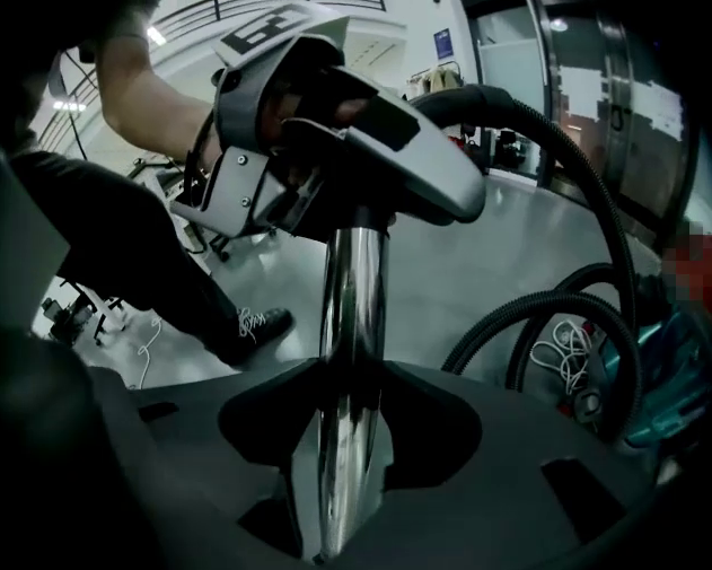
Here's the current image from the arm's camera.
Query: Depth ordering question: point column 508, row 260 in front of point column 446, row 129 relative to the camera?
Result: Yep
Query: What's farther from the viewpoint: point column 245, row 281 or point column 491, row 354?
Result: Point column 245, row 281
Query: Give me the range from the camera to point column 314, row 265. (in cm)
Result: 81.0 cm
